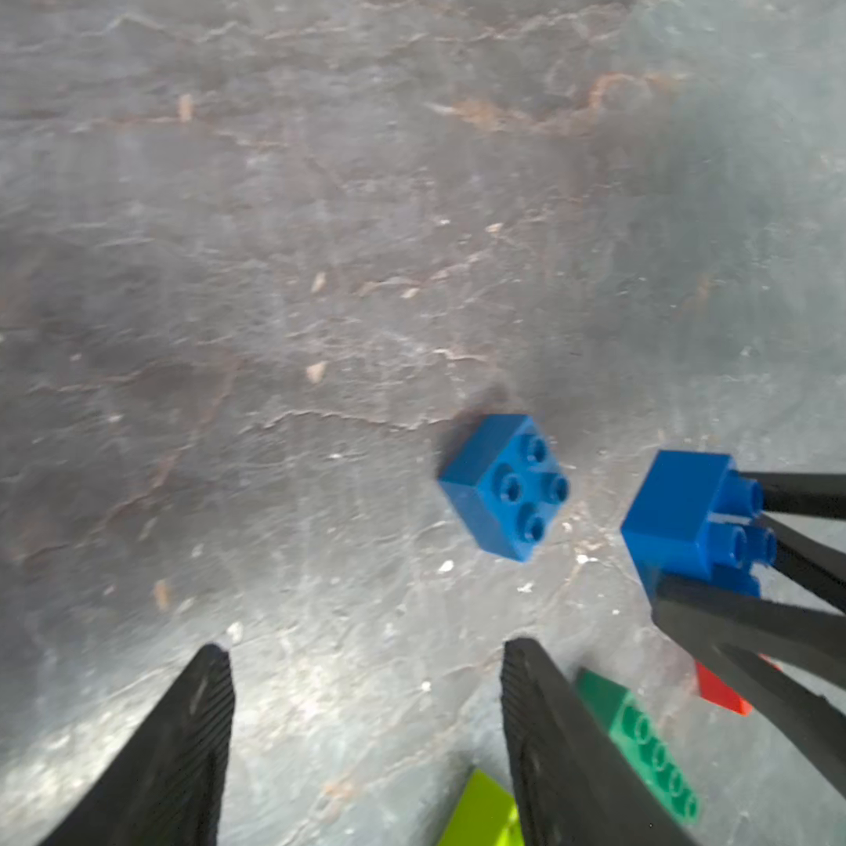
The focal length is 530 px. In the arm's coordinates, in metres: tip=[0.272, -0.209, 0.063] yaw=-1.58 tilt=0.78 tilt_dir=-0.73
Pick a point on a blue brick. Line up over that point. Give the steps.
Blue brick: pixel (506, 486)
Where the gripper would land: (256, 598)
Gap right in the image: about 0.071 m
Gap up in the image: about 0.026 m
Image right, in the arm's axes = (cos(yaw), sin(yaw)) = (cos(-1.58), sin(-1.58)) = (-0.009, -1.000)
Image up, in the arm's axes = (-sin(yaw), cos(yaw)) = (1.000, -0.009)
Move = gap right * image right + gap up * image up = 0.071 * (-0.009, -1.000) + 0.026 * (1.000, -0.009) = (0.025, -0.071) m
Target = tip + move = (0.272, -0.209) + (0.025, -0.071) = (0.297, -0.280) m
Distance to move = sqrt(0.025^2 + (-0.071)^2) = 0.075 m
Lined up to begin with (within 0.02 m)? 0.075 >= 0.02, so no
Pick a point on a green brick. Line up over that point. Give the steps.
Green brick: pixel (610, 702)
Where the gripper would land: (256, 598)
Gap right in the image: about 0.131 m
Gap up in the image: about -0.052 m
Image right, in the arm's axes = (cos(yaw), sin(yaw)) = (cos(-1.58), sin(-1.58)) = (-0.009, -1.000)
Image up, in the arm's axes = (-sin(yaw), cos(yaw)) = (1.000, -0.009)
Move = gap right * image right + gap up * image up = 0.131 * (-0.009, -1.000) + (-0.052) * (1.000, -0.009) = (-0.053, -0.131) m
Target = tip + move = (0.272, -0.209) + (-0.053, -0.131) = (0.219, -0.340) m
Distance to move = sqrt((-0.053)^2 + (-0.131)^2) = 0.141 m
Lined up to begin with (within 0.02 m)? 0.141 >= 0.02, so no
